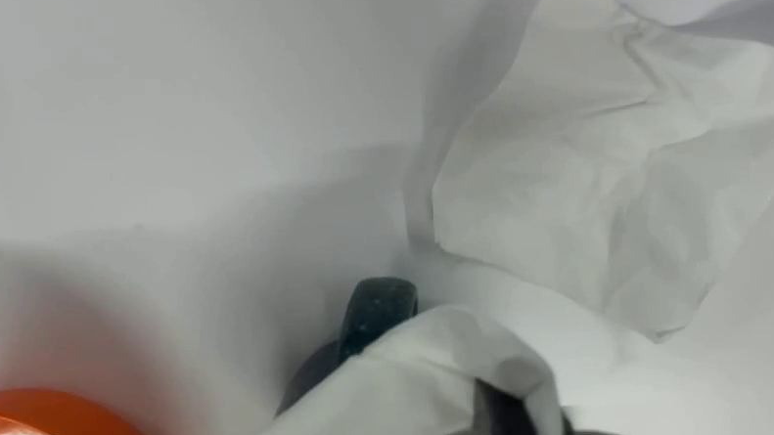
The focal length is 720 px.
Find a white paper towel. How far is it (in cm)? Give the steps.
Location: (625, 156)
Edge pixels: (489, 97), (760, 212)
Apparent size = sqrt((760 - 489)^2 + (212 - 97)^2) = 294 px
Physical size: about 11.9 cm
Distance from the camera = focal length * physical size / apparent size = 720 * 11.9 / 294 = 29.1 cm
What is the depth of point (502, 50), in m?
0.277
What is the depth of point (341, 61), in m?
0.285
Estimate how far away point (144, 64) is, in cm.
28.9
